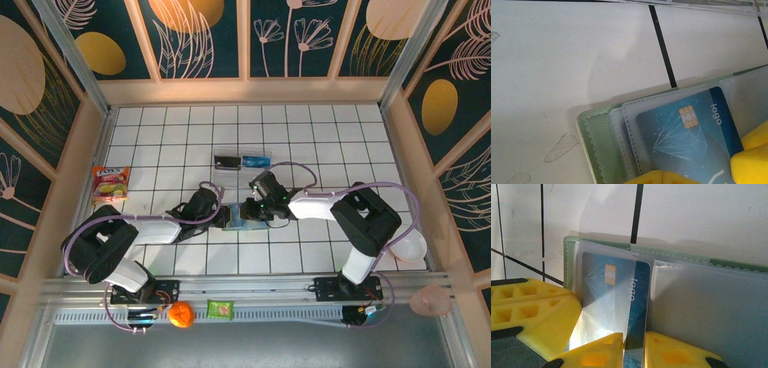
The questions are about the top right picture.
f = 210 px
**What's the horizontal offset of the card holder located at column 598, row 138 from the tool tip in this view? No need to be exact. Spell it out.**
Three centimetres left.

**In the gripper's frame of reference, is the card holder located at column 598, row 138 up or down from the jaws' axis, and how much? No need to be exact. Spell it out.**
Two centimetres up.

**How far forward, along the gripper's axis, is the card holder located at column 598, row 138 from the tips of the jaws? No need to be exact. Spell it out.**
One centimetre.

